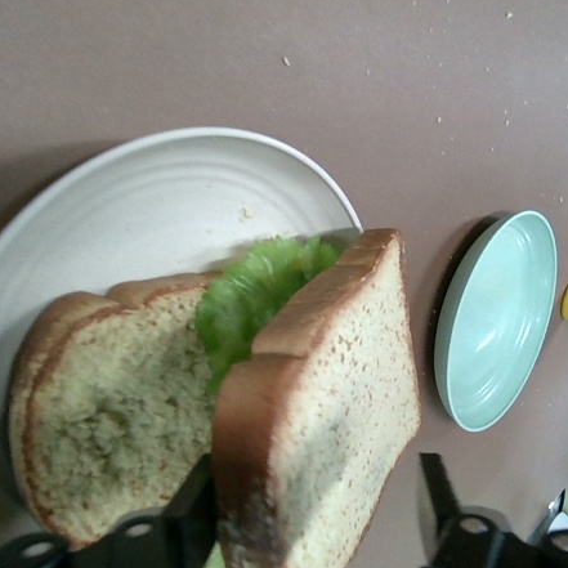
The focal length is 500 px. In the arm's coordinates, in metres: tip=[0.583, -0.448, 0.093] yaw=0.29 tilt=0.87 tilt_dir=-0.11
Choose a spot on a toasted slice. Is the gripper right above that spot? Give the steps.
Toasted slice: pixel (318, 416)
Spot straight below the gripper: (322, 476)
Gap right in the picture ≈ -0.001 m
Gap up in the picture ≈ 0.025 m
Picture right, in the arm's axes = (cos(yaw), sin(yaw)) = (cos(0.29), sin(0.29)) = (0.958, 0.286)
Picture up, in the arm's axes = (-sin(yaw), cos(yaw)) = (-0.286, 0.958)
Move = gap right · picture right + gap up · picture up = -0.001 · (0.958, 0.286) + 0.025 · (-0.286, 0.958) = (-0.008, 0.024) m
New position = tip + move = (0.583, -0.448) + (-0.008, 0.024) = (0.575, -0.424) m
Length of the move = √((-0.008)² + 0.024²) = 0.025 m
Lined up (within 0.02 m)? 0.025 ≥ 0.02, so no
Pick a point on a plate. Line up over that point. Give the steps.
Plate: pixel (493, 320)
Spot straight below the gripper: (322, 476)
Gap right in the picture ≈ 0.316 m
Gap up in the picture ≈ -0.091 m (measured in the arm's xy plane; from this camera angle, the point appears above the landing spot)
Picture right, in the arm's axes = (cos(yaw), sin(yaw)) = (cos(0.29), sin(0.29)) = (0.958, 0.286)
Picture up, in the arm's axes = (-sin(yaw), cos(yaw)) = (-0.286, 0.958)
Move = gap right · picture right + gap up · picture up = 0.316 · (0.958, 0.286) + (-0.091) · (-0.286, 0.958) = (0.329, 0.003) m
New position = tip + move = (0.583, -0.448) + (0.329, 0.003) = (0.912, -0.445) m
Length of the move = √(0.329² + 0.003²) = 0.329 m
Lined up already (within 0.02 m)? 0.329 ≥ 0.02, so no
